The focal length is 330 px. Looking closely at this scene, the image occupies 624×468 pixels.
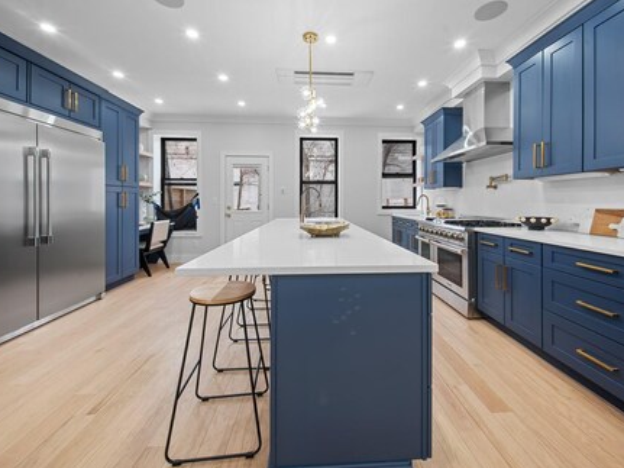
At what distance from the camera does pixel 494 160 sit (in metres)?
3.81

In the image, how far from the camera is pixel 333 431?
1332 millimetres

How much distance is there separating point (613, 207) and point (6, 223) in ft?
15.3

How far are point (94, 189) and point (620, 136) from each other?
15.5 ft

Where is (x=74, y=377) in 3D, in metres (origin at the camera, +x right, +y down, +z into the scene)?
(-1.53, 0.91, 2.30)

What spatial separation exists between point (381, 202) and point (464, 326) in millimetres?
3609

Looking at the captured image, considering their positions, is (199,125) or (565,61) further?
(199,125)

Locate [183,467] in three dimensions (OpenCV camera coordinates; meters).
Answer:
(-0.55, 0.99, 1.54)

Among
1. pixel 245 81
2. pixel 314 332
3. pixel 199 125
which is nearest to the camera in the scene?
pixel 314 332

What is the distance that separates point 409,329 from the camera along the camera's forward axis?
4.28ft

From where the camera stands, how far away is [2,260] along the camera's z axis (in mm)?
2709

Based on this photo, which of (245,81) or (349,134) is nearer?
(245,81)

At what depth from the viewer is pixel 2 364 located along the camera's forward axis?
250cm

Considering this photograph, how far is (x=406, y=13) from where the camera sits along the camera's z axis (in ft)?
8.17

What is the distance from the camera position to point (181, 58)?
345 centimetres

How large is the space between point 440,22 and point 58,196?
3868mm

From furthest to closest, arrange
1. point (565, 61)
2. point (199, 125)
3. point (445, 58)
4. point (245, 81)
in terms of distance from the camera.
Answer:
point (199, 125) > point (245, 81) > point (445, 58) > point (565, 61)

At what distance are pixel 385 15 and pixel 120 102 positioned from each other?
3710 mm

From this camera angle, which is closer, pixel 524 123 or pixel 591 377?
pixel 591 377

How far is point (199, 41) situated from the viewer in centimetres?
305

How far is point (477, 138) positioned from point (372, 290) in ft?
9.25

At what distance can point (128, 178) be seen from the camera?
4634mm

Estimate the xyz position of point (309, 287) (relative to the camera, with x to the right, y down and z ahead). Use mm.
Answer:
(-5, 196, 1283)
